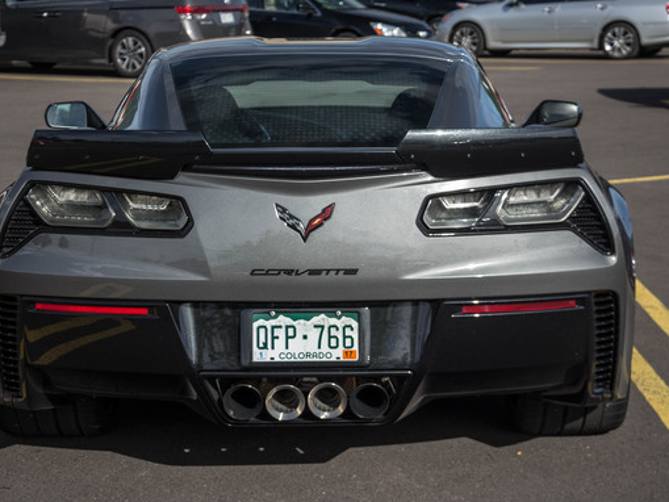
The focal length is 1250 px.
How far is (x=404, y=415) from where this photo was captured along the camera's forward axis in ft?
12.4

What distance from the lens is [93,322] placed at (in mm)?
3734

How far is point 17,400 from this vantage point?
398 cm

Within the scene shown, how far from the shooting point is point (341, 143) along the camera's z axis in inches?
171

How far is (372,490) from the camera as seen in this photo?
389 cm

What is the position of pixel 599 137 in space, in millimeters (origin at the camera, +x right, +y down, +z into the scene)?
(2719, -1164, 12840)

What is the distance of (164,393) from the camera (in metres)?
3.79

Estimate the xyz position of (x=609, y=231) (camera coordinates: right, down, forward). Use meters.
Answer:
(0.84, -0.06, 3.84)

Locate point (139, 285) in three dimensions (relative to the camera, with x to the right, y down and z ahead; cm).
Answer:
(-57, 10, 367)

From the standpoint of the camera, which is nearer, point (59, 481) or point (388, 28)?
point (59, 481)

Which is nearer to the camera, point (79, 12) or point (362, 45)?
point (362, 45)

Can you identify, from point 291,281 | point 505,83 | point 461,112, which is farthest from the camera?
point 505,83

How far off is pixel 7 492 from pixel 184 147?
1216 millimetres

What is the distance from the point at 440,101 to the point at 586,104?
1152 centimetres

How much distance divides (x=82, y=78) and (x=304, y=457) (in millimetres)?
16020

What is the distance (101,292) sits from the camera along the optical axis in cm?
370

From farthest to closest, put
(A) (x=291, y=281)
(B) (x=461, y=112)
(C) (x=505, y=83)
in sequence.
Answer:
(C) (x=505, y=83) > (B) (x=461, y=112) > (A) (x=291, y=281)

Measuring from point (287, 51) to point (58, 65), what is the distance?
18.2 m

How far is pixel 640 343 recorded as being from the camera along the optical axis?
5.63 meters

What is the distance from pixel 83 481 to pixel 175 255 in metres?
0.85

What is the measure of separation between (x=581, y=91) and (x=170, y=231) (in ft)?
47.2

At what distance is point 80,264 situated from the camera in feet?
12.2
